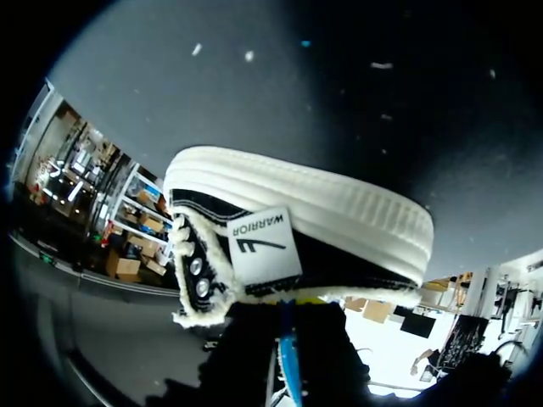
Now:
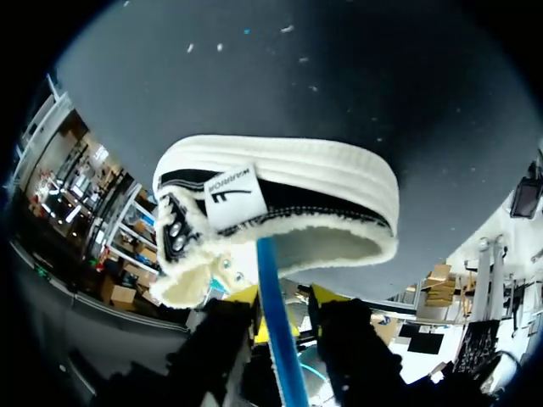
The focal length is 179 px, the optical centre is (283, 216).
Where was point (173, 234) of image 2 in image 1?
[194, 272]
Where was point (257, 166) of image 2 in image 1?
[292, 212]
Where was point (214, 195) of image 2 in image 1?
[240, 241]
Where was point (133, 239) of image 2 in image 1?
[137, 210]
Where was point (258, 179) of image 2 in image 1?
[293, 231]
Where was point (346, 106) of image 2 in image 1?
[412, 165]
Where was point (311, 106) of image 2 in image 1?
[369, 153]
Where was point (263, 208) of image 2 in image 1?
[298, 269]
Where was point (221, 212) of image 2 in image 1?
[248, 265]
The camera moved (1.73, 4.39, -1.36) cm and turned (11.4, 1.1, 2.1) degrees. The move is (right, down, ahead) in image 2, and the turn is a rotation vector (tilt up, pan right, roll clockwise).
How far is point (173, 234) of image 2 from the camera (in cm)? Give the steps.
Match in image 1: (194, 272)
Lens distortion: too large to triangulate
Estimated depth ≈ 10.7 cm
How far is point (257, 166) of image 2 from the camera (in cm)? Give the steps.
Match in image 1: (292, 212)
Lens distortion: small
Without the rotation = (292, 212) rotated by (-11.4, -1.1, -2.1) degrees = (289, 248)
Parallax in y = 248 - 166 = 82 px
Pixels from centre = 248 - 216 = 32 px
Depth = (focal length · move down - pixels from centre · move ahead) / parallax = (179 · 4.39 - 32 · (-1.36)) / 82 = (785.81 - (-43.52)) / 82 = 829.33 / 82 = 10.1 cm
